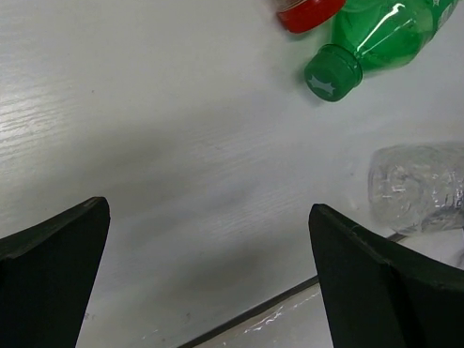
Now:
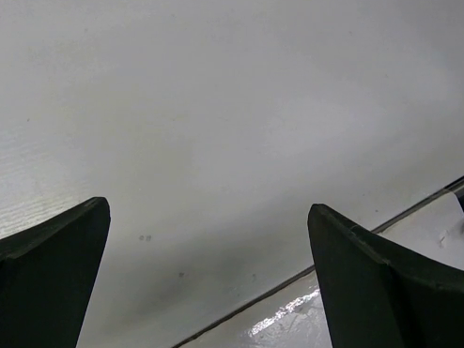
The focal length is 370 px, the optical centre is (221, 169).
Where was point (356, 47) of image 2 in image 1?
hidden
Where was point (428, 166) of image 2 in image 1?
[439, 176]
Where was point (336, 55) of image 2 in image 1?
hidden
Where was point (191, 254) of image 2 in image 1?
[105, 289]
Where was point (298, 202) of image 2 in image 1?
[265, 219]
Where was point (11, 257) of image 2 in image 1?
on the gripper
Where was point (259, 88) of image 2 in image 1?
[236, 51]
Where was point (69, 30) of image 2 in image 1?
out of view
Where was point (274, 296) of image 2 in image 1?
[214, 341]
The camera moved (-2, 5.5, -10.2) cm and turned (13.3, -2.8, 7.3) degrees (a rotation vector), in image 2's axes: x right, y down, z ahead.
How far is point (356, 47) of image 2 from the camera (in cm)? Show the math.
In image 1: hidden, so can't triangulate
Estimated depth ≈ 39.7 cm
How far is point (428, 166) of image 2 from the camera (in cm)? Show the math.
In image 1: (439, 176)
Lens distortion: small
With the camera's turn undone = (439, 176) rotated by (-13.3, 2.8, -7.3) degrees = (474, 234)
Parallax in y = 234 - 166 = 68 px
Pixels from centre = 234 - 169 = 65 px
Depth = (focal length * move down - pixels from centre * move ahead) / parallax = (370 * 5.5 - 65 * (-10.2)) / 68 = (2035 - (-663)) / 68 = 2698 / 68 = 39.7 cm
